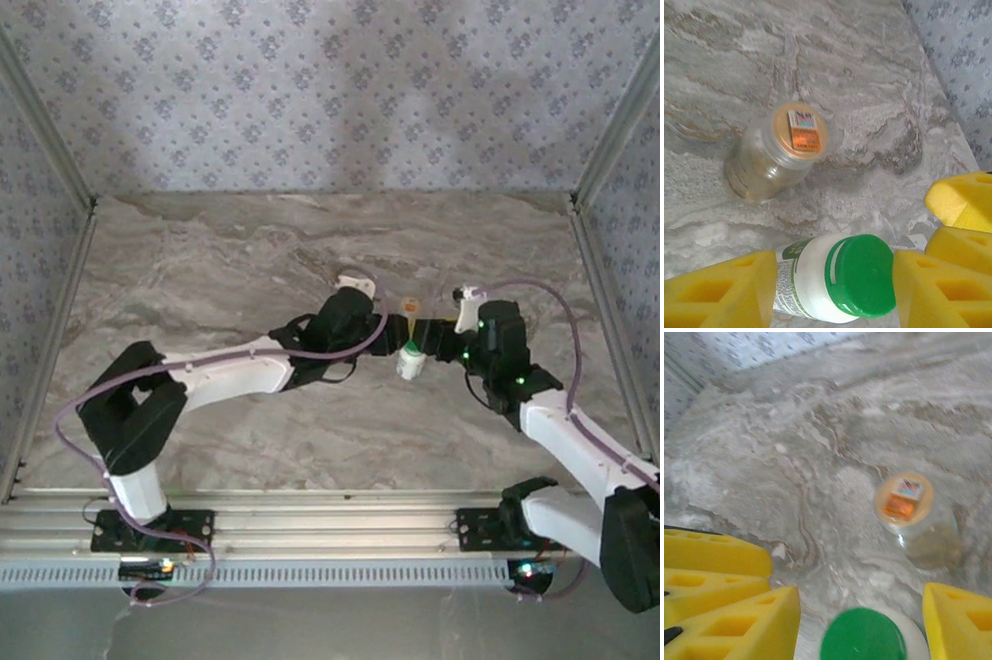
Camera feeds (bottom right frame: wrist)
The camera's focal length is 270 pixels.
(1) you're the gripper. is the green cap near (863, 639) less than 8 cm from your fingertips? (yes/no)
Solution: Yes.
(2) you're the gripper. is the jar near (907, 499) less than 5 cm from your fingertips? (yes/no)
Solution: No.
